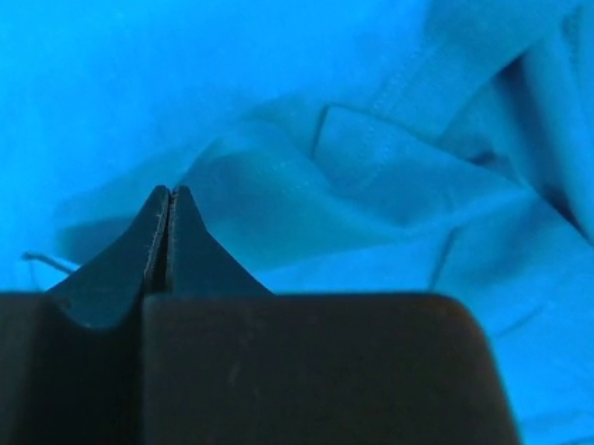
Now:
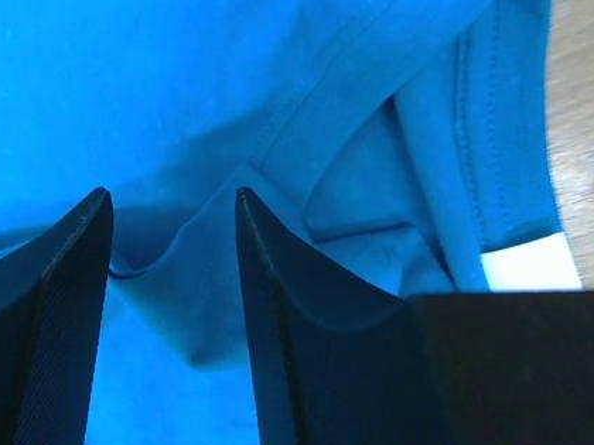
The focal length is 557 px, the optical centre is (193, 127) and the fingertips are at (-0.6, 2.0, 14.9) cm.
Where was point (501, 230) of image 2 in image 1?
out of view
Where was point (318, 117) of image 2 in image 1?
[438, 81]
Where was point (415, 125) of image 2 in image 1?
[550, 75]
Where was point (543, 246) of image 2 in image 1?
out of view
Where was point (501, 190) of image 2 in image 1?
out of view
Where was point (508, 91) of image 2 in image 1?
out of view
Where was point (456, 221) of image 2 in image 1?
[585, 167]
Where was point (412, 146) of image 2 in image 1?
[545, 96]
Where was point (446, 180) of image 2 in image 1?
[577, 128]
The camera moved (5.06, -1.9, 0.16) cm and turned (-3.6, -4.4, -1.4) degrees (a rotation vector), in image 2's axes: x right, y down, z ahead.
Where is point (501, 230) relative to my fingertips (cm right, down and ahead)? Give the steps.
Match in image 1: out of view, so can't triangulate
Estimated depth ≈ 15.1 cm
Right of the camera = (x − centre x) × depth ÷ focal length = (501 − 193) × 15.1 ÷ 557 = 8.3 cm
Down from the camera = (y − centre y) × depth ÷ focal length = (230 − 127) × 15.1 ÷ 557 = 2.8 cm
Offset = (right, down, depth) − fingertips = (8.3, 2.8, 15.1) − (-0.6, 2.0, 14.9) = (8.9, 0.8, 0.2) cm
Would closing now pinch that exact spot? no
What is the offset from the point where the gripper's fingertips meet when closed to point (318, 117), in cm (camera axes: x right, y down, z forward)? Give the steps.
Match in image 1: (438, 81)
Lens distortion: small
Corrected for the turn = (438, 81) rotated by (3.6, 4.4, 1.4) degrees = (494, 50)
Shift in x = 494 − 318 = 176 px
Pixels from centre = 494 − 193 = 301 px
Depth = (focal length × move right − pixels from centre × move ahead) ÷ shift = (557 × 5.06 − 301 × 0.16) ÷ 176 = (2818.42 − 48.16) ÷ 176 = 2770.26 ÷ 176 = 15.7 cm
Right of the camera = (x − centre x) × depth ÷ focal length = (318 − 193) × 15.7 ÷ 557 = 3.5 cm
Down from the camera = (y − centre y) × depth ÷ focal length = (117 − 127) × 15.7 ÷ 557 = -0.3 cm
Offset = (right, down, depth) − fingertips = (3.5, -0.3, 15.7) − (-0.6, 2.0, 14.9) = (4.1, -2.3, 0.8) cm
Would closing now pinch that exact spot? no
